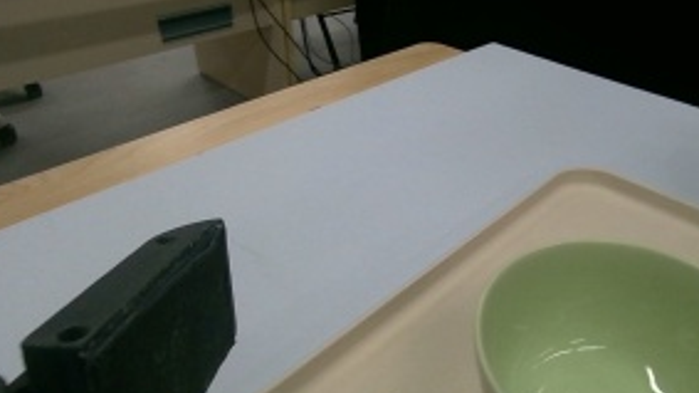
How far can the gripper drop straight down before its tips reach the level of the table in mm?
143 millimeters

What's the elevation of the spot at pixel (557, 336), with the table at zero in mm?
19 millimeters

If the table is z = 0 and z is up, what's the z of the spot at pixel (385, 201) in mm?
0 millimeters

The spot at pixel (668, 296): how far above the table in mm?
47 millimeters

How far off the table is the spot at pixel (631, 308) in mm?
36 millimeters

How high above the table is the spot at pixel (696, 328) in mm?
41 millimeters

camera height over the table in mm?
215 millimeters

